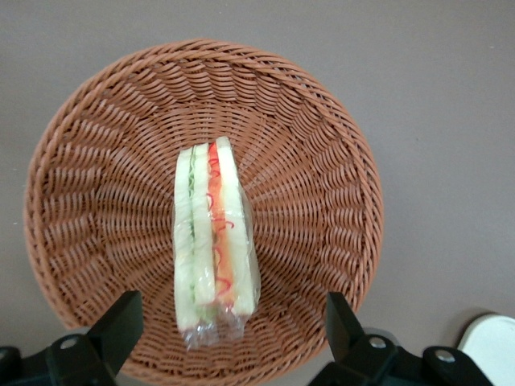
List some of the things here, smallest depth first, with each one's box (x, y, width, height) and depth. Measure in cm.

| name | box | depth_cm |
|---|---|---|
| wrapped sandwich | [173, 137, 87, 211] | 19.7 |
| brown wicker basket | [25, 39, 358, 346] | 29.7 |
| white round object | [458, 314, 57, 72] | 33.4 |

